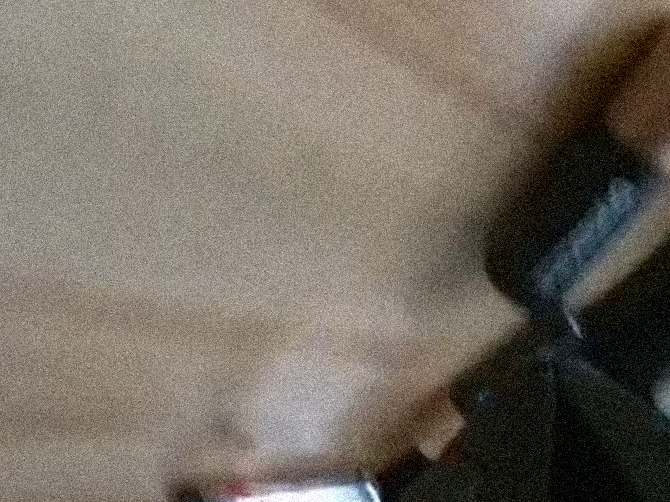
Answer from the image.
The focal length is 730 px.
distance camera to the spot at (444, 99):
10 cm
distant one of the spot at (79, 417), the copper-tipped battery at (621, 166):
The spot at (79, 417)
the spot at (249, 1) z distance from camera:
8 cm
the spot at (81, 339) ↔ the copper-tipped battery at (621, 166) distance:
9 cm
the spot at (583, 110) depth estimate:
11 cm
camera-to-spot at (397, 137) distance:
11 cm
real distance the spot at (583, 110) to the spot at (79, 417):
10 cm
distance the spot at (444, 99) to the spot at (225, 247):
4 cm
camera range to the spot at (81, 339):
12 cm
